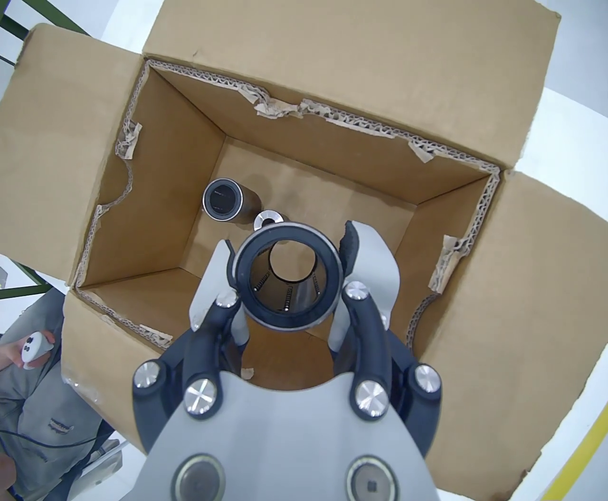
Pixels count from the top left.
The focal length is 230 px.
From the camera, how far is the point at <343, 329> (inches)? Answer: I'd say 3.3 inches.
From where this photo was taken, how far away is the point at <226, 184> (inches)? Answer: Maybe 10.3 inches.
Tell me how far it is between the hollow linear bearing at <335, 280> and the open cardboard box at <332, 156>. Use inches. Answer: About 7.3 inches apart.
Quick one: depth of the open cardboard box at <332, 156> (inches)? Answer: Looks like 9.5 inches.
